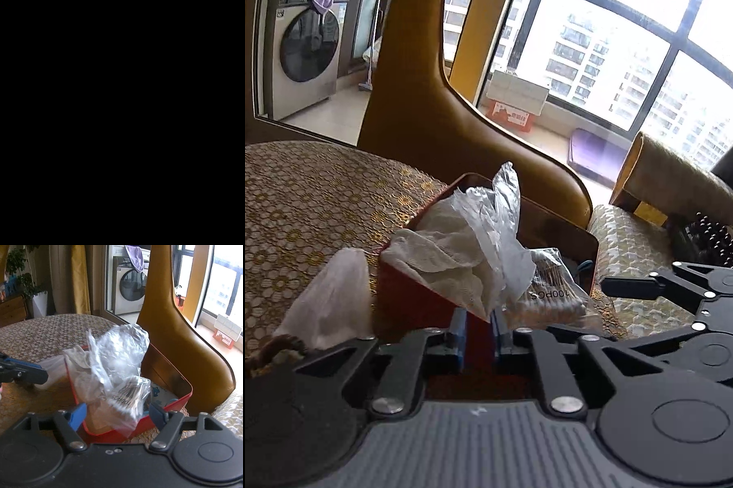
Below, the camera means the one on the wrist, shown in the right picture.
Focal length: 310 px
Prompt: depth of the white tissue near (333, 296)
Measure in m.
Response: 0.231m

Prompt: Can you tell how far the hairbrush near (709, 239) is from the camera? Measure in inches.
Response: 19.2in

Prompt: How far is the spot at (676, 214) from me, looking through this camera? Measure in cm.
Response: 63.3cm

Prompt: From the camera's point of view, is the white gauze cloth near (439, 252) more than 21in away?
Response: No

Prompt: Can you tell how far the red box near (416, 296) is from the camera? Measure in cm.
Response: 23.4cm

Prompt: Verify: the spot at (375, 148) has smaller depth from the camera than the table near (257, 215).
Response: No

